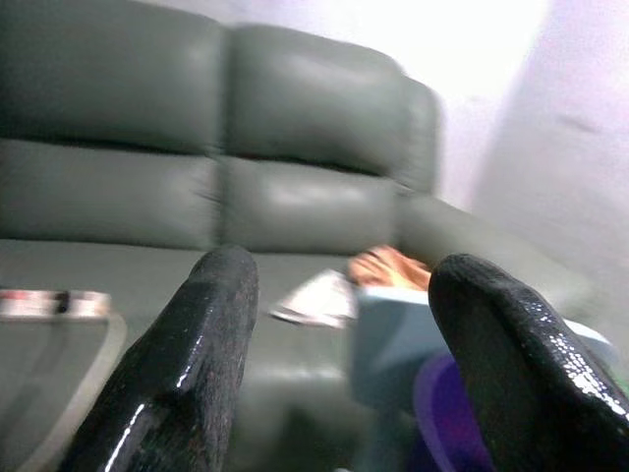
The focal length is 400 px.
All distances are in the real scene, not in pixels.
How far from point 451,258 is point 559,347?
1.52 inches

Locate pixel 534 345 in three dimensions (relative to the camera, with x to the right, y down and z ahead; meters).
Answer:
(0.034, 0.018, 0.063)

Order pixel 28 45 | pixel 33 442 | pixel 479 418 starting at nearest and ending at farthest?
pixel 479 418, pixel 33 442, pixel 28 45

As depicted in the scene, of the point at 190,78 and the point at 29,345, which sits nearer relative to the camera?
the point at 29,345

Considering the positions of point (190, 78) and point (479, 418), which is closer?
point (479, 418)

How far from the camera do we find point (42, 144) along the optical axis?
34.86 inches

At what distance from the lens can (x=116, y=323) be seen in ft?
2.248

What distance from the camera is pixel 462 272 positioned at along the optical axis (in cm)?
8.7

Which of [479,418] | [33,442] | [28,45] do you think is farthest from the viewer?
[28,45]

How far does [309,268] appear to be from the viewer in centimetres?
98.0

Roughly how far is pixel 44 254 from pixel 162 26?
1.887 ft

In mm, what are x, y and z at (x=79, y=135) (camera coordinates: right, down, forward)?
(-552, -227, 898)

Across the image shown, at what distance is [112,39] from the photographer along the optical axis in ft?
2.861

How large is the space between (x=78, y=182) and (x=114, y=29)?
351mm

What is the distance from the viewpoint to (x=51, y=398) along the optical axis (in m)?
0.544

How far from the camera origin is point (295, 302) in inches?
33.38

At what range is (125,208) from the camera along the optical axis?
90.5 cm

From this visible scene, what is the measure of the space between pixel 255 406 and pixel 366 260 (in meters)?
0.477

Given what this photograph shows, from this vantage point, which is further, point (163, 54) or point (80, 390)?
point (163, 54)

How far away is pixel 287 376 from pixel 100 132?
69.5 cm

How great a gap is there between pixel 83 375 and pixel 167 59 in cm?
69.0

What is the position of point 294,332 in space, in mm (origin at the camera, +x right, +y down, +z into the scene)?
(-51, 188, 762)

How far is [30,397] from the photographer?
0.538 meters
